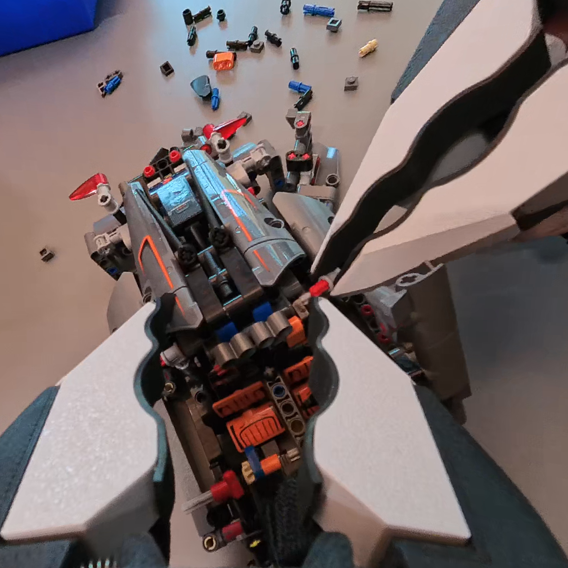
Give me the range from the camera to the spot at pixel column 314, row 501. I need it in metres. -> It's about 0.068m away.
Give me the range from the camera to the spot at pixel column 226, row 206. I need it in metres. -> It's about 0.169m away.
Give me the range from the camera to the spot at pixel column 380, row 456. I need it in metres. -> It's about 0.072m away.
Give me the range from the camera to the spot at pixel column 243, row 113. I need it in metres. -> It's about 0.276m away.
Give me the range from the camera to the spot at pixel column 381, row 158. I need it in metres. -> It's about 0.144m away.
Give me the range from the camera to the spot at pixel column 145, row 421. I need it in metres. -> It's about 0.074m away.
